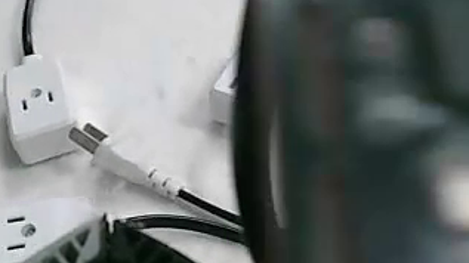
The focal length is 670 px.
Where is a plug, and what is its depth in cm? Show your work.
Position in the image: (42, 118)
Edges: (8, 116), (66, 99)
Apparent size = √((66 - 8)² + (116 - 99)²) = 60 px
Real size ≈ 2.7 cm
Depth = focal length × real size / apparent size = 670 × 2.7 / 60 = 30.2 cm
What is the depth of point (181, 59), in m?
0.333
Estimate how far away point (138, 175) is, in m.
0.281
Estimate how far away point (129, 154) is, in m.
0.284
